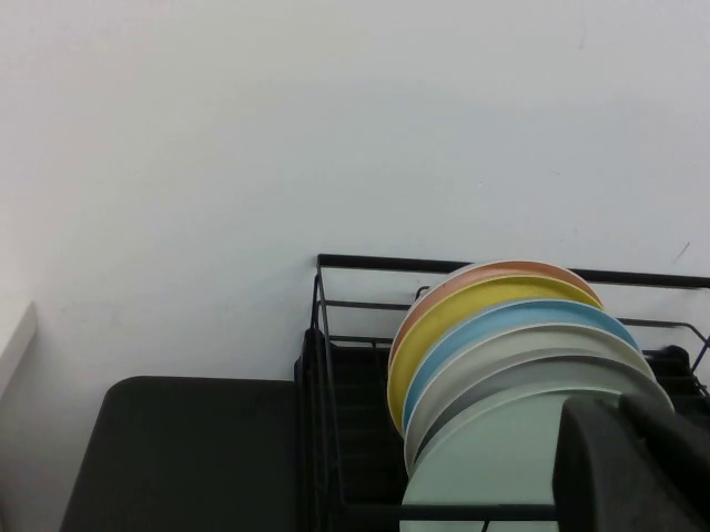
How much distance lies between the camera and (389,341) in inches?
29.54

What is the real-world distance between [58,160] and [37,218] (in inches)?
2.59

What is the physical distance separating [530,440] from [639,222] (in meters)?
0.352

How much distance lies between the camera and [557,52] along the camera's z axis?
0.600 metres

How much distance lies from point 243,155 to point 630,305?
451mm

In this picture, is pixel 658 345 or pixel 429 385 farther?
pixel 658 345

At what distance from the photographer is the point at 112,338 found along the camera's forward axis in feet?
2.335

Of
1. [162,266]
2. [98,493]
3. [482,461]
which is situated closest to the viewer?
[482,461]

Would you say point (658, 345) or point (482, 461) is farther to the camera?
point (658, 345)

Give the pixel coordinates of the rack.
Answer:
[321, 333]

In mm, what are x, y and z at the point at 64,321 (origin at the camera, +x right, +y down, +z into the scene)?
(-295, 48, 697)

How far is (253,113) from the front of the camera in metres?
0.605

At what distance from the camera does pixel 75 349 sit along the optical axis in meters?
0.714

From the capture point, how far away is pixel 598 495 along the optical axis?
8.2 cm

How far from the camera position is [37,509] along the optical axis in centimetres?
82.2

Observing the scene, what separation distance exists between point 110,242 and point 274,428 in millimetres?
243

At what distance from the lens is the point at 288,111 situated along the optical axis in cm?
60.7

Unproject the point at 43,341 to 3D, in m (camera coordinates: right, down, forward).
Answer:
(-0.320, 0.070, 0.706)

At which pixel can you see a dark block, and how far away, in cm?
[200,460], 60.3 cm
